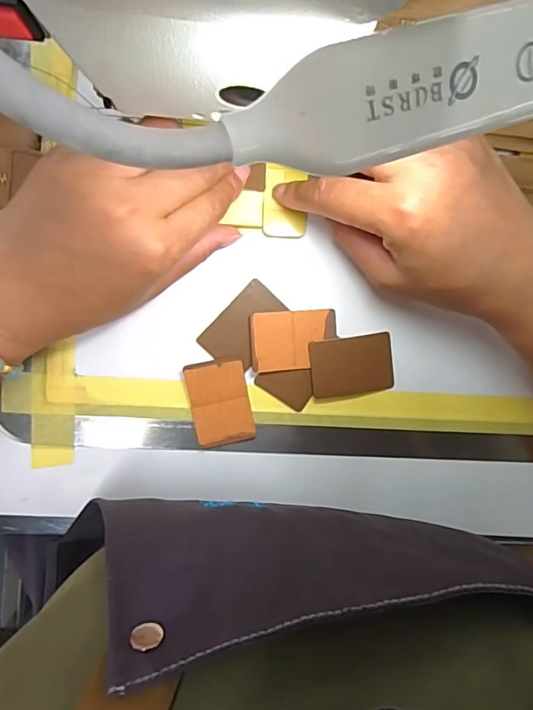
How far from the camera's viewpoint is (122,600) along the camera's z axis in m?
0.191

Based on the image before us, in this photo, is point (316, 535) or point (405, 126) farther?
point (316, 535)

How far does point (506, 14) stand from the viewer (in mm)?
119

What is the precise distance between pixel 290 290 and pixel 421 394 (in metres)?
0.106

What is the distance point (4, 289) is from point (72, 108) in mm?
156

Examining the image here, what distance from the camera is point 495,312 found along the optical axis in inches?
9.65

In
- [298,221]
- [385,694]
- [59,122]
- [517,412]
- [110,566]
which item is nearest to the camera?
[59,122]

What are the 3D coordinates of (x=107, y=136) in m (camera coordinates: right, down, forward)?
(-0.031, -0.042, 0.093)

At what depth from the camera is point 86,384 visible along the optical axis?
28.1 centimetres

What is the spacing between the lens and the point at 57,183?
0.672 ft

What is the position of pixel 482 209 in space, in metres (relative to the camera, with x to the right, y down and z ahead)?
(0.100, -0.067, 0.221)

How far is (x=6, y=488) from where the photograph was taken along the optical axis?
28.1 centimetres

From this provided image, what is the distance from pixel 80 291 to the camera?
0.720ft

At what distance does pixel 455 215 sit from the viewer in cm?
21.6

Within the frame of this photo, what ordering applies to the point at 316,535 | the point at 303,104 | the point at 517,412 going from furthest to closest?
the point at 517,412
the point at 316,535
the point at 303,104

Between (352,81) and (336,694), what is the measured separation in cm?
19.6

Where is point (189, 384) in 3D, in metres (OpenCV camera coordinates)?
(-0.045, 0.017, 0.284)

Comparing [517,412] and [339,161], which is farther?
[517,412]

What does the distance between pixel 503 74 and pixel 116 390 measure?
0.238 m

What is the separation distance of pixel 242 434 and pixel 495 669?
16.5 centimetres

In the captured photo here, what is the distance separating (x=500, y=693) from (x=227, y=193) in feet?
0.807

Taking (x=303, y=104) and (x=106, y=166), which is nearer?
(x=303, y=104)

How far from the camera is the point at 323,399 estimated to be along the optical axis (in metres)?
0.296
